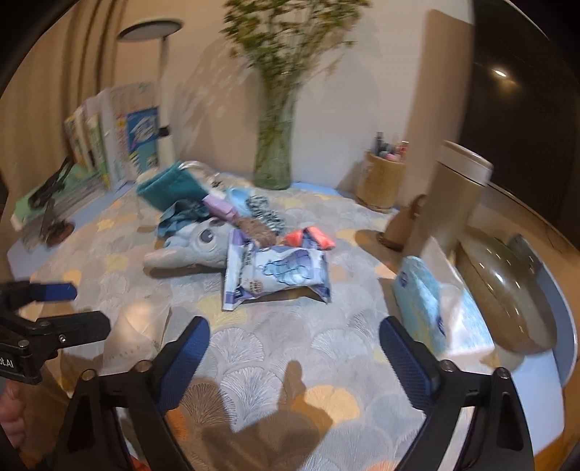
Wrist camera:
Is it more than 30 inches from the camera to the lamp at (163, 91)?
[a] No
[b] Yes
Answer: a
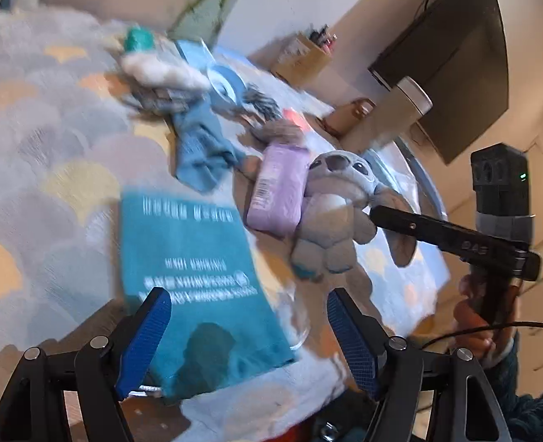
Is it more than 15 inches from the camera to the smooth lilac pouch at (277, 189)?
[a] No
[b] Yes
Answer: a
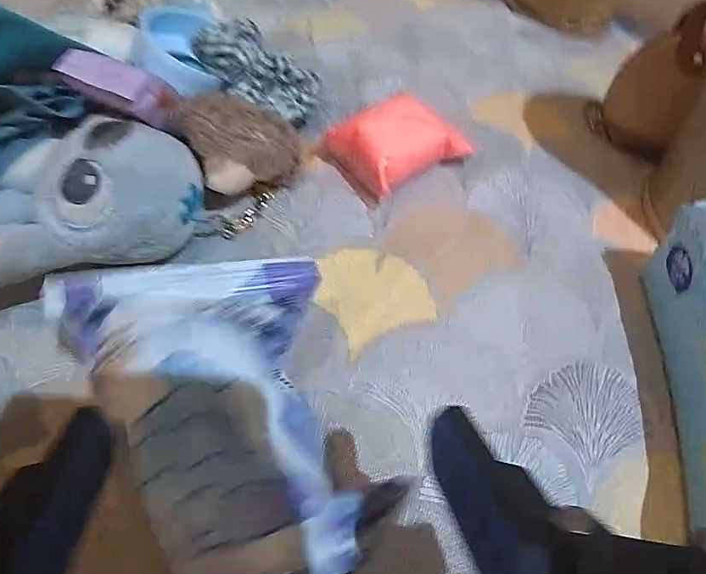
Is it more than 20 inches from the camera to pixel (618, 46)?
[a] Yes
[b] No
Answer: b
